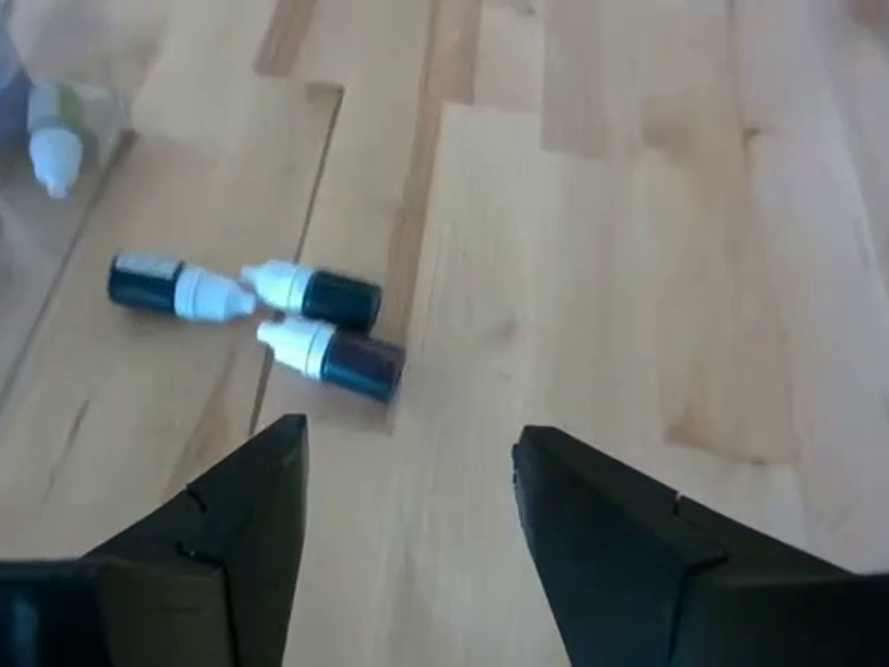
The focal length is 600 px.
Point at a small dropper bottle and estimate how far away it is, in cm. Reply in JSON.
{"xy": [347, 360], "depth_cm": 18.6}
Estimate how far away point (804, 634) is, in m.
0.048
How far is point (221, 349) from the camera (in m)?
0.203
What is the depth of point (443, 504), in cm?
18.2
